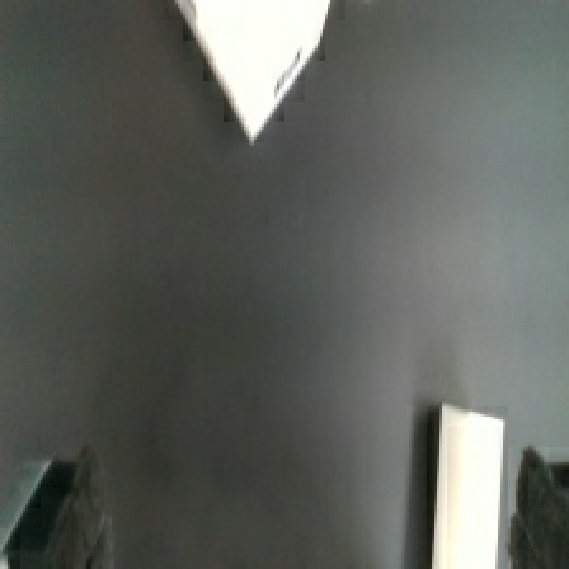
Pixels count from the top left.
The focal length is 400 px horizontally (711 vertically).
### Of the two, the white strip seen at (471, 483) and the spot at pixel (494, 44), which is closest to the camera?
the white strip seen at (471, 483)

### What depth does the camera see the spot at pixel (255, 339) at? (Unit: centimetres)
approx. 23.5 cm

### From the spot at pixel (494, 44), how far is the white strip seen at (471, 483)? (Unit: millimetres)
approx. 162 mm

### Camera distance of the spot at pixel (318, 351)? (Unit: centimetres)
approx. 23.9 cm

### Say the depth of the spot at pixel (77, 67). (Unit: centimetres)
approx. 23.1 cm

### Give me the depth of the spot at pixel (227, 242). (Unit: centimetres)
approx. 23.6 cm

